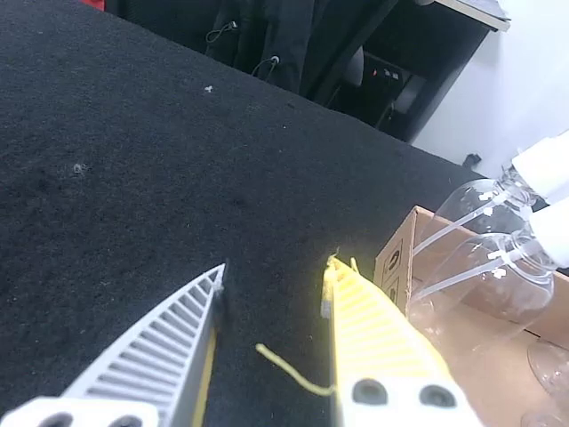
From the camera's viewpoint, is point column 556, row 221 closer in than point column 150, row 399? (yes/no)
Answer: No
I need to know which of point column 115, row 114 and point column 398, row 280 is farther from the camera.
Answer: point column 115, row 114
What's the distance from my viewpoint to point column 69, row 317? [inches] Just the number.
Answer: 7.2
